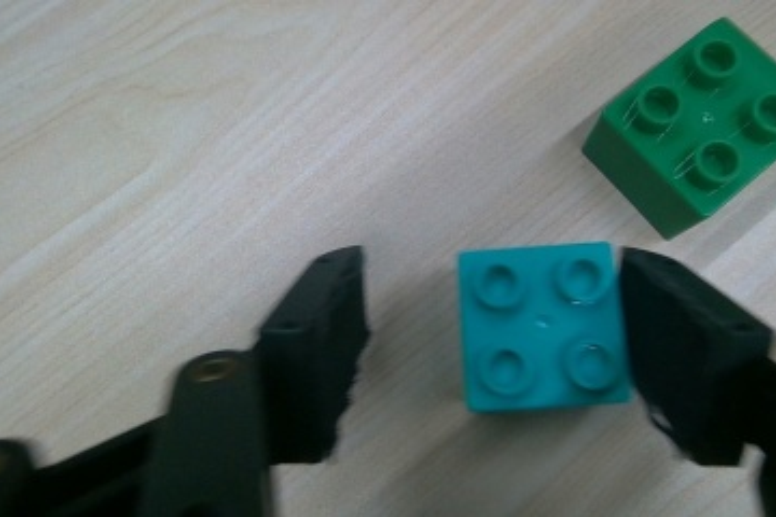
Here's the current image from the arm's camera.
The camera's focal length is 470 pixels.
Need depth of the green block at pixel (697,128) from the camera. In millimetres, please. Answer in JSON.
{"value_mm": 98}

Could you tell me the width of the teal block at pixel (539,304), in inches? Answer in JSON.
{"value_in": 1.2}

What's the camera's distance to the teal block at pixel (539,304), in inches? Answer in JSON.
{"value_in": 3.7}

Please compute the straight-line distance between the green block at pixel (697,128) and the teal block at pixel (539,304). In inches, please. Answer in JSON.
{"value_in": 2.0}

